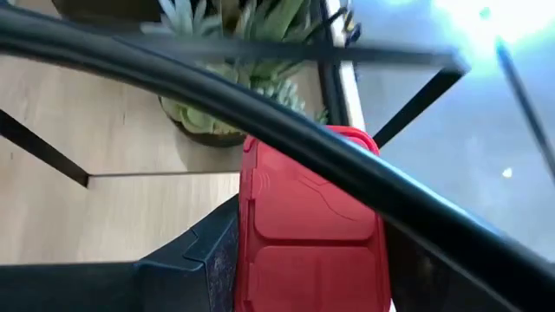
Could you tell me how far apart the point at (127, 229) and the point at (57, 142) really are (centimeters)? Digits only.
12.8

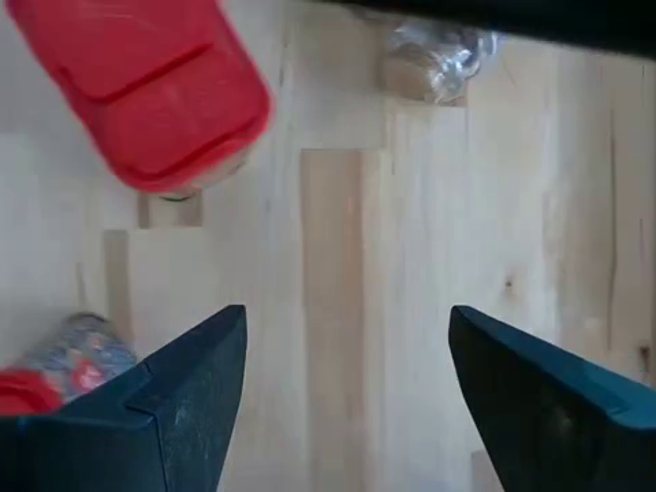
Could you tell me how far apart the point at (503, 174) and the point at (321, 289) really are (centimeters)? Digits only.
11.3

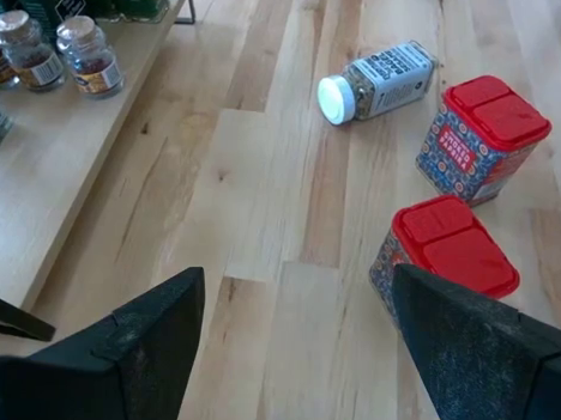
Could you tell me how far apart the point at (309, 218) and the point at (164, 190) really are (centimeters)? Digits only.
13.1

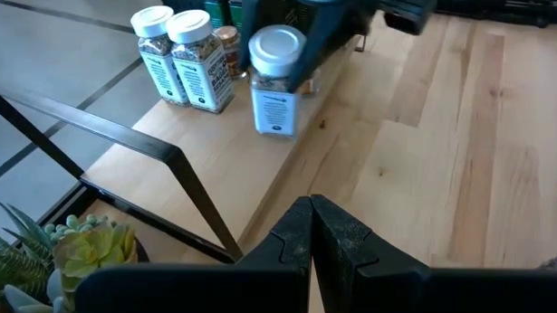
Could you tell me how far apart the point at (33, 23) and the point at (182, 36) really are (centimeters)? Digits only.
347.9

